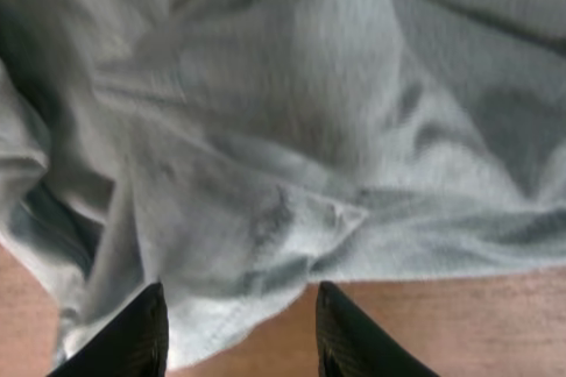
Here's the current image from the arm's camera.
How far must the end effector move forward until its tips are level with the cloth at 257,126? 3 cm
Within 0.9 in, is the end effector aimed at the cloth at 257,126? no
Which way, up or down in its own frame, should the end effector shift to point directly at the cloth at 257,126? up
